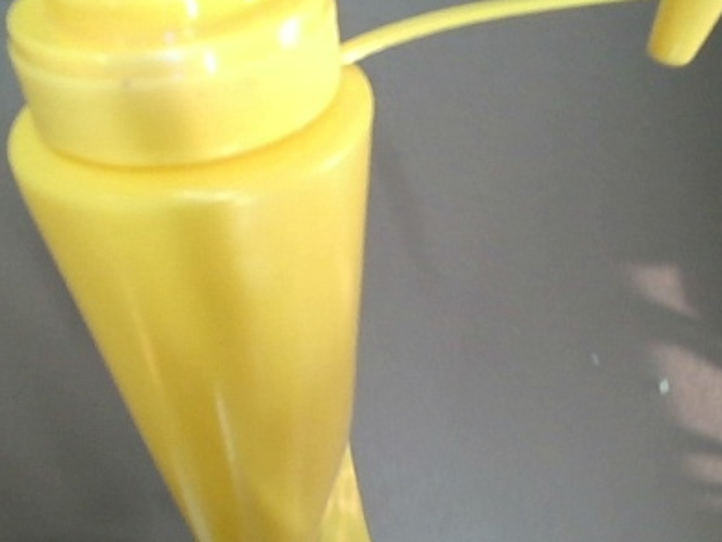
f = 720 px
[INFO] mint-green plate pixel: not in the image
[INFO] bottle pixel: (201, 309)
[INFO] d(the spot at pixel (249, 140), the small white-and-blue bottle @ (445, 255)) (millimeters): small white-and-blue bottle not visible
